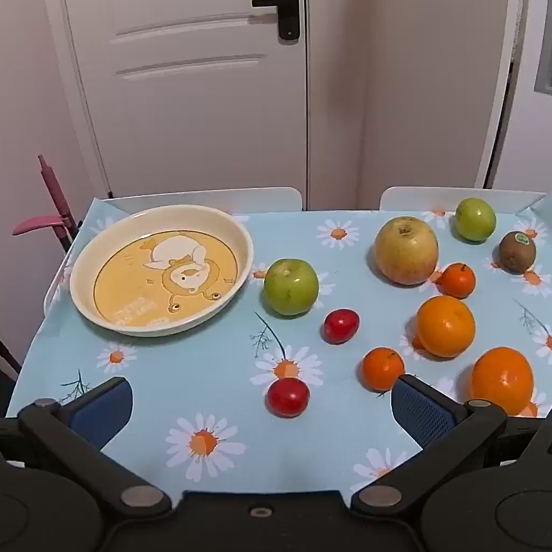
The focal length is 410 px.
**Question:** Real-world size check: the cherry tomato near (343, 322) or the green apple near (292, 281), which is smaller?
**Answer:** the cherry tomato

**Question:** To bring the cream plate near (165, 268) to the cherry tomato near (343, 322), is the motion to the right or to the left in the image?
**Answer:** right

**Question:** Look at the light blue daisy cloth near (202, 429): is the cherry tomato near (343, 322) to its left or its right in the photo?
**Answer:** right

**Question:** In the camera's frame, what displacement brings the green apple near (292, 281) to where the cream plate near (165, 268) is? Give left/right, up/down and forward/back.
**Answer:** left: 5.4 inches / up: 0.6 inches / forward: 3.1 inches

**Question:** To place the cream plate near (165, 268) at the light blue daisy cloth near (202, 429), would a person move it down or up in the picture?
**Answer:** down

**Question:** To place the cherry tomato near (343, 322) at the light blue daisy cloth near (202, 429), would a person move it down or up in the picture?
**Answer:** down

